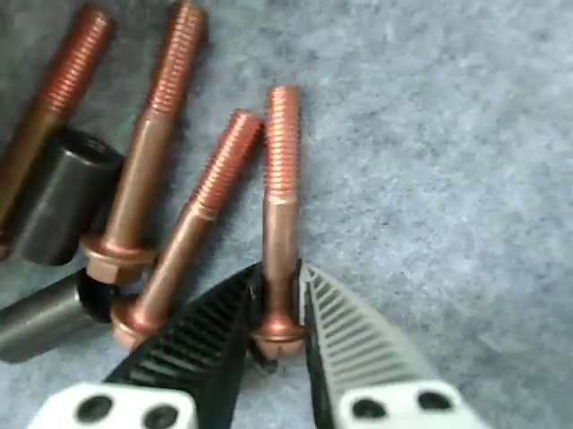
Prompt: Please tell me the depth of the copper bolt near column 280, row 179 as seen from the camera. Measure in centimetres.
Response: The depth is 11.2 centimetres.

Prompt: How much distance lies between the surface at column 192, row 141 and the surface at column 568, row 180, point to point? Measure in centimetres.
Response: Around 10.7 centimetres.

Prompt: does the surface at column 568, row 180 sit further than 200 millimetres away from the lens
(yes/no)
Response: no

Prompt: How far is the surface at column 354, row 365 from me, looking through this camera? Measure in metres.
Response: That's 0.085 metres.

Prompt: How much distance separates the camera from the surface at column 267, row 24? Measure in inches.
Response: Depth: 4.2 inches.

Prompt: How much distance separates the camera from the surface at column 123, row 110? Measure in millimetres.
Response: Somewhere near 115 millimetres.

